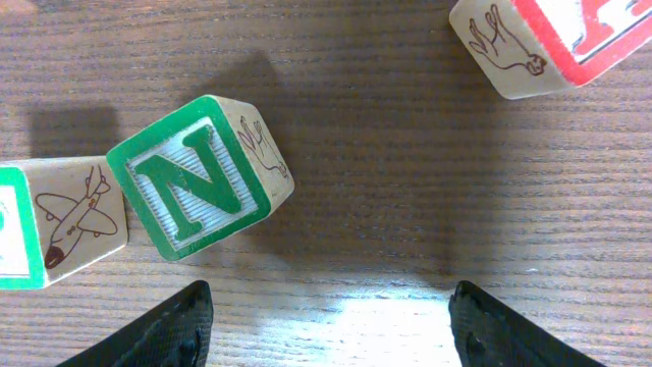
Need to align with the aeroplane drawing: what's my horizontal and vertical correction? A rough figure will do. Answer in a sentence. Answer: You point straight at the aeroplane drawing after moving 0.07 metres to the left and 0.03 metres up.
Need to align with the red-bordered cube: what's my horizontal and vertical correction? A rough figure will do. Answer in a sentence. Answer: You point straight at the red-bordered cube after moving 0.04 metres to the right and 0.07 metres up.
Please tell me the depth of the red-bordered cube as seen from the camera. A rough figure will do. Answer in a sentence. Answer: The camera sees the red-bordered cube at a depth of 0.06 metres.
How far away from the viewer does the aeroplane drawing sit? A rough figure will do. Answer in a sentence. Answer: The aeroplane drawing is at a depth of 0.08 metres.
